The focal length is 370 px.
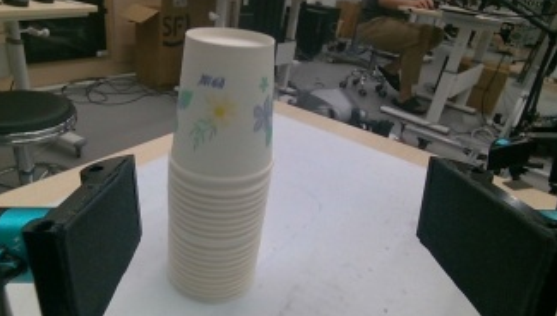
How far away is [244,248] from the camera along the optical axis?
0.867 feet

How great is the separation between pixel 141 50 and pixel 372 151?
2331 mm

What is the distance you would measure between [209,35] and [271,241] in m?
0.206

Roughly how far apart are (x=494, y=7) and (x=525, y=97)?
39.6cm

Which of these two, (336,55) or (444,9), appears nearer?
(444,9)

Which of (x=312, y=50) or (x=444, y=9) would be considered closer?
(x=444, y=9)

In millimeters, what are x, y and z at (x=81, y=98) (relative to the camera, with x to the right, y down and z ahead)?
(-1226, -369, 2228)

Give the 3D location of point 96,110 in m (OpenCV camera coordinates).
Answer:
(-1.067, -0.277, 2.110)

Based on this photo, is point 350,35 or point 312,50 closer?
point 312,50

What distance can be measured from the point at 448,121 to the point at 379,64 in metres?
0.955

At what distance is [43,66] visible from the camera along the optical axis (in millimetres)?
2266

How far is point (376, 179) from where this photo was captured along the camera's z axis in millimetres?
504

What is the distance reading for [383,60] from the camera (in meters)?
3.545

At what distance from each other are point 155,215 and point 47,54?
96.85 inches

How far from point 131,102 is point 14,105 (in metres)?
1.313

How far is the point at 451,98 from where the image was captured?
315.0 centimetres

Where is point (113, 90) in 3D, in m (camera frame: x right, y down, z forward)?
(-1.108, -0.455, 2.433)

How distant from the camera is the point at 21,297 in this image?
0.808 feet

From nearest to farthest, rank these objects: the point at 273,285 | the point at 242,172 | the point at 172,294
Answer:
the point at 242,172 → the point at 172,294 → the point at 273,285

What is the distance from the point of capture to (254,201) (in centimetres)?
24.9

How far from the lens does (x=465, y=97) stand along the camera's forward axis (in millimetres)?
3148

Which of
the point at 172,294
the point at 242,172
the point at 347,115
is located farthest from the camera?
the point at 347,115

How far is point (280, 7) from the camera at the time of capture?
4.449 ft
